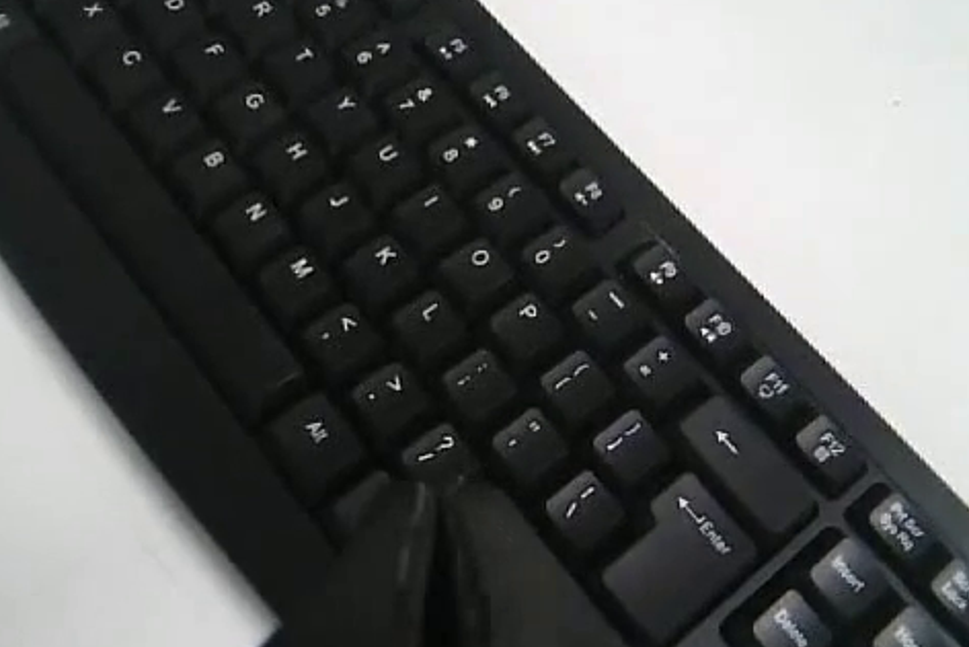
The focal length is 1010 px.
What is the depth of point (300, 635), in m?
0.08
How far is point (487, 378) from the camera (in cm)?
23.9
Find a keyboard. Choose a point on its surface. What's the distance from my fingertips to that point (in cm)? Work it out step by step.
Where the fingertips would meet: at (437, 609), depth ≈ 12.0 cm
Keyboard: at (331, 243), depth ≈ 24.8 cm
Ahead = object depth − fingertip depth = 24.8 − 12.0 = 12.8 cm
Right of the fingertips ≈ -2.4 cm
Down from the fingertips ≈ -5.4 cm
Total distance = √(ahead² + right² + down²) = √(12.8² + (-2.4)² + (-5.4)²) = 14.1 cm
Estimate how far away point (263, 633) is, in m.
0.23
